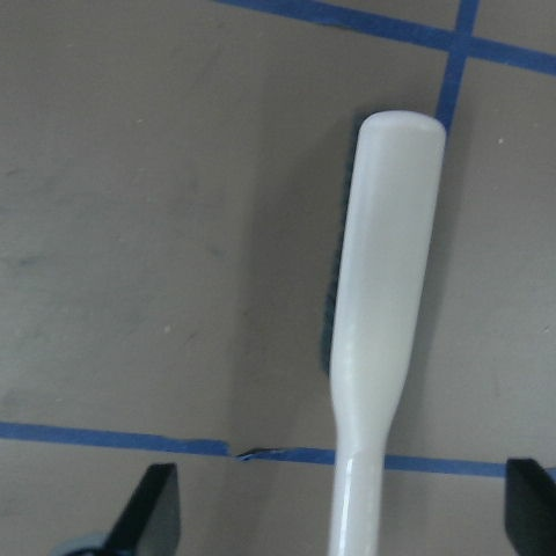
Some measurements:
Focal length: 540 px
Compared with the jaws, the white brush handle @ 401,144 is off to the right.
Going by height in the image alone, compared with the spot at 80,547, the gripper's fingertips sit higher.
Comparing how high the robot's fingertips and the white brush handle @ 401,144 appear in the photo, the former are lower.
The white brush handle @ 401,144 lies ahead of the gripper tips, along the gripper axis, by 91 mm.
